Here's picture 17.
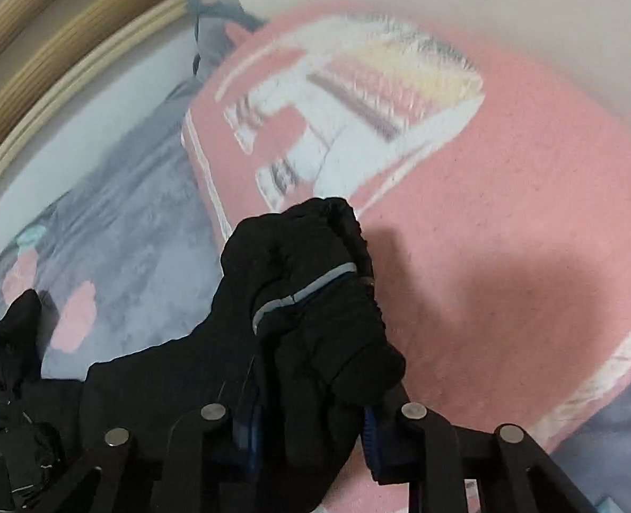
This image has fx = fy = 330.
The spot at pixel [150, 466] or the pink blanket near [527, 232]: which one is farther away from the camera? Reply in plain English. The pink blanket near [527, 232] is deeper.
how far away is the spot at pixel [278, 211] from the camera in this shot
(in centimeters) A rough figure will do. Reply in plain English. About 20 cm from the camera.
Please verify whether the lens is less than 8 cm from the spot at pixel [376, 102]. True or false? false
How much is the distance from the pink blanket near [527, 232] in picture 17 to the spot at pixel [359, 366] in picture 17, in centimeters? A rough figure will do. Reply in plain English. The distance is about 10 cm.
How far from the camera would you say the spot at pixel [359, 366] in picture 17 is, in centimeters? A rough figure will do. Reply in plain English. Its depth is about 8 cm.
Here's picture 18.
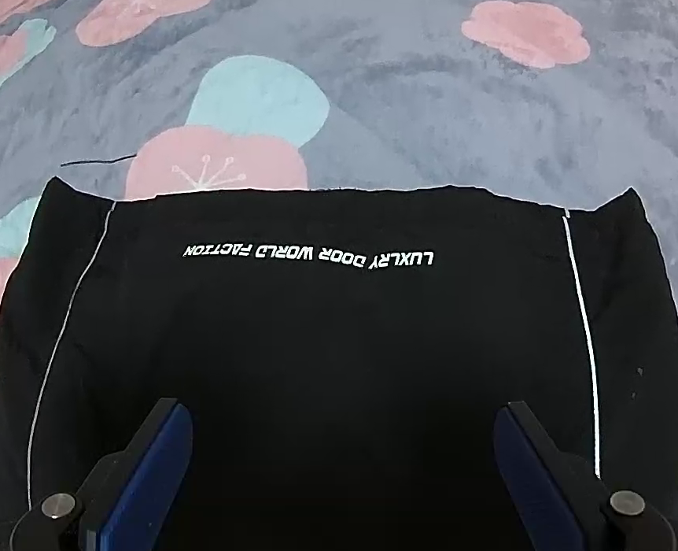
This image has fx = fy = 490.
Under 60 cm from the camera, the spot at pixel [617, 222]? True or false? true
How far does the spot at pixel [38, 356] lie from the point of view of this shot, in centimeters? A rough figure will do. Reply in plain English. 32 cm.
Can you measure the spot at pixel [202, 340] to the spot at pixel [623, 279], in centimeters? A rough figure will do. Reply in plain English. I get 29 cm.
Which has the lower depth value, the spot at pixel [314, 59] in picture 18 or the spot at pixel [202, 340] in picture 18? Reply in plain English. The spot at pixel [202, 340] in picture 18 is closer to the camera.
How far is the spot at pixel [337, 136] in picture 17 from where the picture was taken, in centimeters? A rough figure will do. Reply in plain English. Roughly 20 cm.
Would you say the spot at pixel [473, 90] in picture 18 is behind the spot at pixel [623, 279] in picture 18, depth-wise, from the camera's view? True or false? true
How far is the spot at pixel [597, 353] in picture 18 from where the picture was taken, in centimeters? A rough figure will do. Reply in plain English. Around 27 cm.
